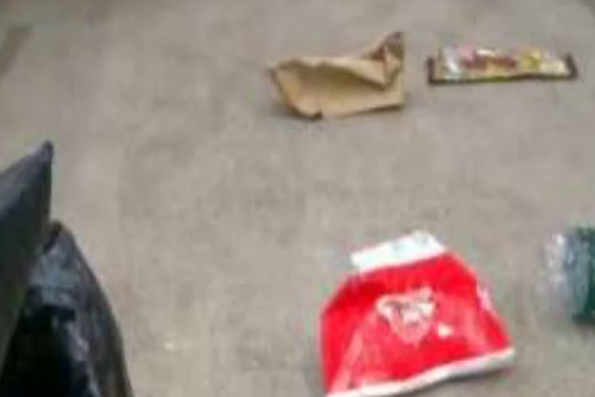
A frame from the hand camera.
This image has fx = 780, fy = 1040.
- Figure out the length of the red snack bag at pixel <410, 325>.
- 6.1 inches.
